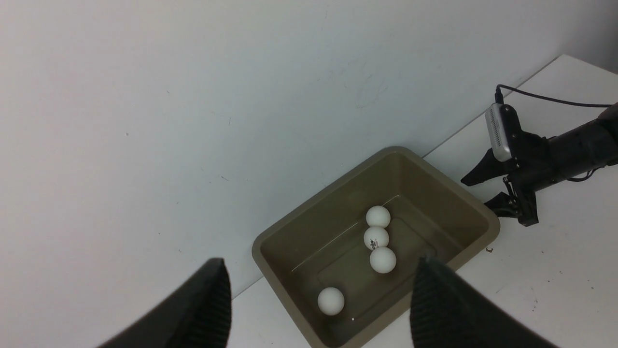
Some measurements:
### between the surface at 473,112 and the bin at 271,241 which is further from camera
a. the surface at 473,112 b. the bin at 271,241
a

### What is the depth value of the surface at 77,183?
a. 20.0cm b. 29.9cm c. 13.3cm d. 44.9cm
d

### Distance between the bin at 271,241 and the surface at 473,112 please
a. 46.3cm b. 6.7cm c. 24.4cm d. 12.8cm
a

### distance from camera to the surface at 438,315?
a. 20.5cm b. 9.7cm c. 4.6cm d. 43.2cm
b

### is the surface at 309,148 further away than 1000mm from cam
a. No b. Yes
a

